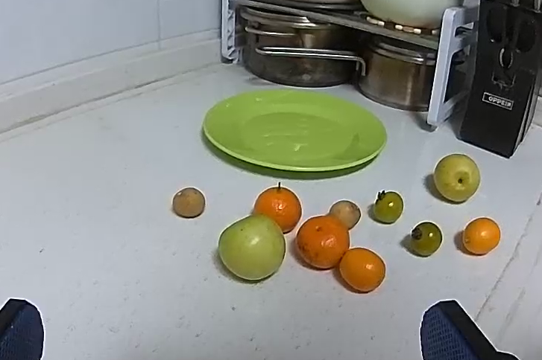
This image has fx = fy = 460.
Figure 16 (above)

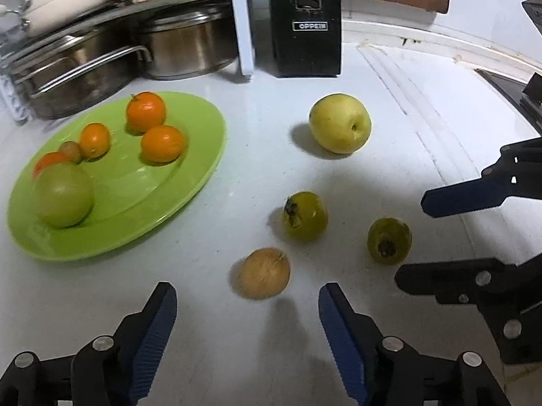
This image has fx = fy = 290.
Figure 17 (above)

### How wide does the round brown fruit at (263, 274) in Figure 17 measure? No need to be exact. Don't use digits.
Three centimetres

